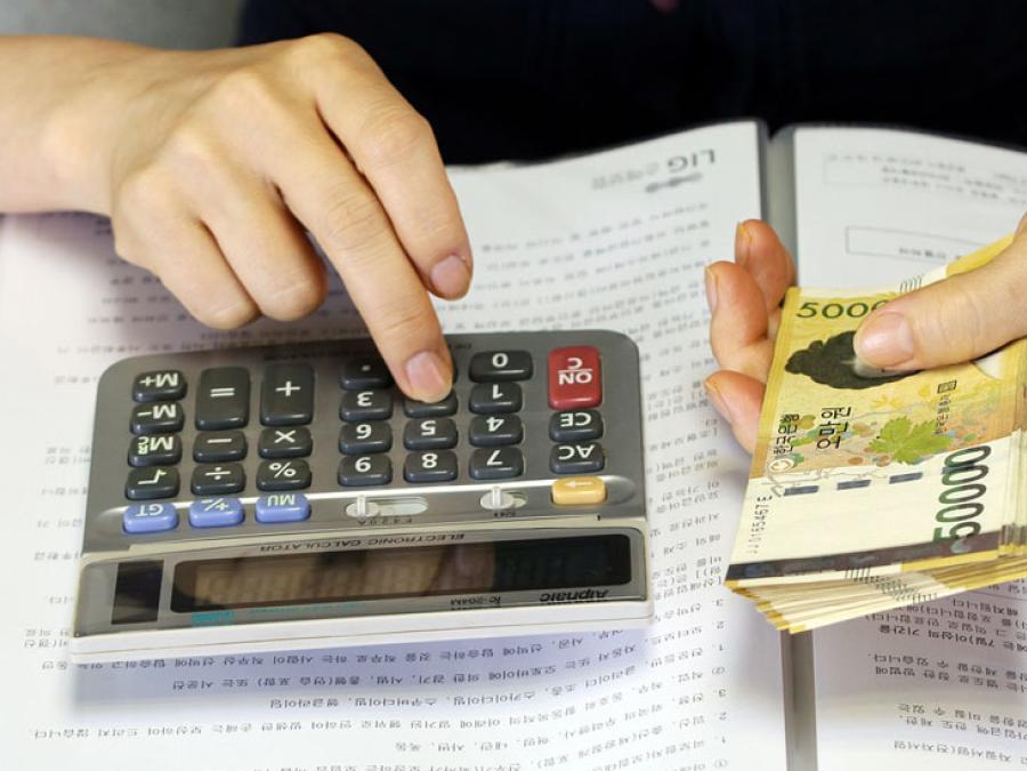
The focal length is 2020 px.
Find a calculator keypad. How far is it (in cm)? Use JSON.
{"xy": [361, 436], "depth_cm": 50.8}
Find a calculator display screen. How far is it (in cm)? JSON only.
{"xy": [402, 571], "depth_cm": 48.1}
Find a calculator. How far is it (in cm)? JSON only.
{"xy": [362, 499], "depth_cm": 49.8}
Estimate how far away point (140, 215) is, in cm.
52.0
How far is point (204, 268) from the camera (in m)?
0.518
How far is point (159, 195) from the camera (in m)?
0.517
